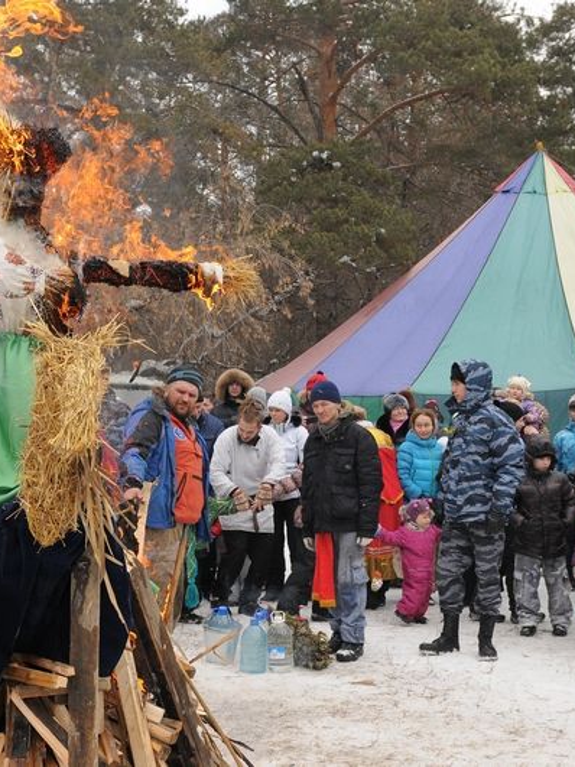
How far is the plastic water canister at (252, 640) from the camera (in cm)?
727.0
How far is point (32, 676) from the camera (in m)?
4.207
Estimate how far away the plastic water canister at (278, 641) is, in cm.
745.3
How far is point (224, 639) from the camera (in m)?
7.559
